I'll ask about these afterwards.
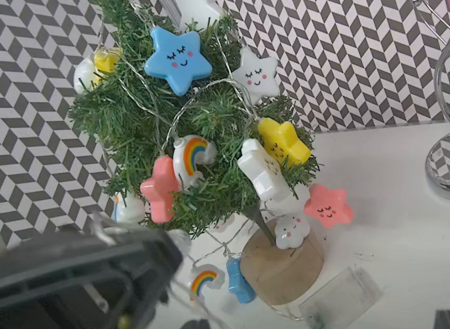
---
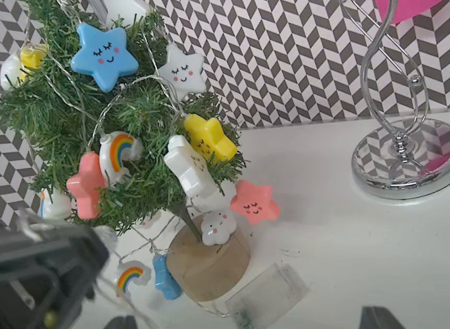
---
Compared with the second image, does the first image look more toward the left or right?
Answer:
left
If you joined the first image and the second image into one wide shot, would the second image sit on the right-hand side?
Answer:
yes
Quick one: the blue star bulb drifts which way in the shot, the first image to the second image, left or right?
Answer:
left
